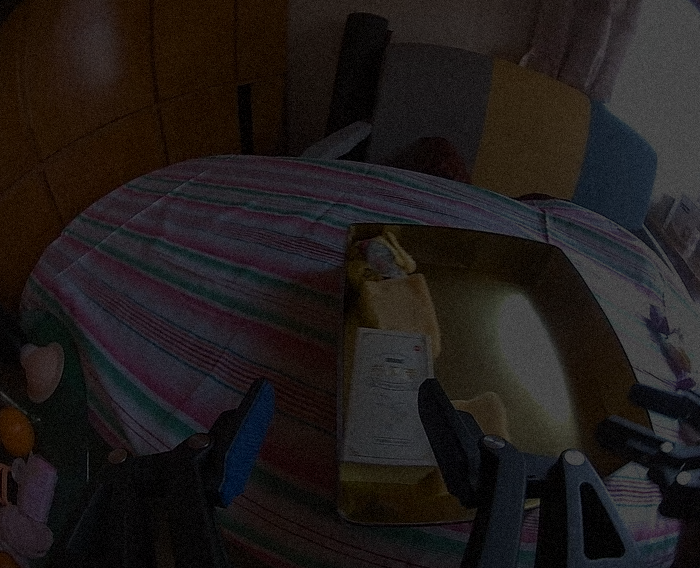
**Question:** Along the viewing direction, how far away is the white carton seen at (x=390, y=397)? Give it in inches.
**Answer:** 6.4 in

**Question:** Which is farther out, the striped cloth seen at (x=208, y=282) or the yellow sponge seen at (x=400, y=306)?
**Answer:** the striped cloth

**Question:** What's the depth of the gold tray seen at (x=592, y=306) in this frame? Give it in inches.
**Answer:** 9.5 in

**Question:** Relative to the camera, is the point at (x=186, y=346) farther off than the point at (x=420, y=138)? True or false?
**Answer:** false

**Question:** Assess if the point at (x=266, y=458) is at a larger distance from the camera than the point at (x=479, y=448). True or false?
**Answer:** true

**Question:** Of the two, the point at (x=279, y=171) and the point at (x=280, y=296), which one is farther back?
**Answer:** the point at (x=279, y=171)

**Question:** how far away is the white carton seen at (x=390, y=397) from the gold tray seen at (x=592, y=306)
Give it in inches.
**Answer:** 10.2 in

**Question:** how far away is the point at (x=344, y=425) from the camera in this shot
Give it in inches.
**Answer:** 5.8 in

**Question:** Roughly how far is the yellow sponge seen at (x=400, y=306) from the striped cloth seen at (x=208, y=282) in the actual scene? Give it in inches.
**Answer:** 8.3 in

